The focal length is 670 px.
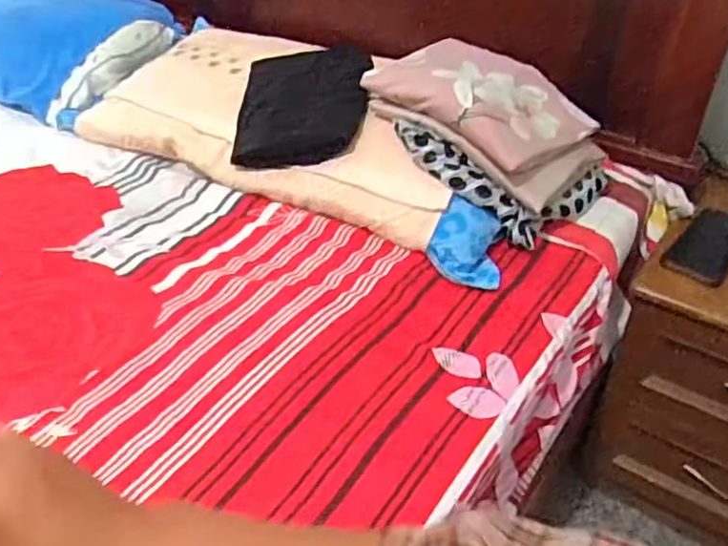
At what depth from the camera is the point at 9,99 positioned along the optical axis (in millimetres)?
1168

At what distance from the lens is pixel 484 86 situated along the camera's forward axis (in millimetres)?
829

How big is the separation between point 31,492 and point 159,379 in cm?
37.8

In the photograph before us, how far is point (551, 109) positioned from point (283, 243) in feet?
1.256

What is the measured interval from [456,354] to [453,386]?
0.144 ft

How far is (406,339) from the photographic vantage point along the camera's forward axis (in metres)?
0.731

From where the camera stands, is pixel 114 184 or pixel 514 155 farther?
pixel 114 184

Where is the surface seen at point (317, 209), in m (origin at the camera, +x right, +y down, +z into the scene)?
(-0.062, -0.085, 0.896)

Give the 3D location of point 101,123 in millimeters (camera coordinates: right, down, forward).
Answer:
(-410, -234, 1048)

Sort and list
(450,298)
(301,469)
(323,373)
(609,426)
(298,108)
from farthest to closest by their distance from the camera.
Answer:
(609,426)
(298,108)
(450,298)
(323,373)
(301,469)

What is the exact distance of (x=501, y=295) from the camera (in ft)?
2.560

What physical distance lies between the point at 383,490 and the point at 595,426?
574mm

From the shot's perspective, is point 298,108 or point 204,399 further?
point 298,108

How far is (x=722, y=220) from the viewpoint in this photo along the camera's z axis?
3.266 ft

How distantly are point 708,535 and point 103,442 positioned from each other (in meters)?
0.936

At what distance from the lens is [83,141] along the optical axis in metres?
1.079

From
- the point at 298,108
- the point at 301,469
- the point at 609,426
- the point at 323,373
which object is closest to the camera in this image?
the point at 301,469

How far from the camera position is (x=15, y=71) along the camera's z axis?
1.168 metres

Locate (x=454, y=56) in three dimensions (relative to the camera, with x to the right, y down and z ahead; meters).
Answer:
(0.125, -0.299, 0.924)

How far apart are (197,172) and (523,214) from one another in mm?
480

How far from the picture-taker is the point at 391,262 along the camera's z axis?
82.3cm

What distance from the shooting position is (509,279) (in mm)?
794

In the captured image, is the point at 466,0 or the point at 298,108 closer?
the point at 298,108
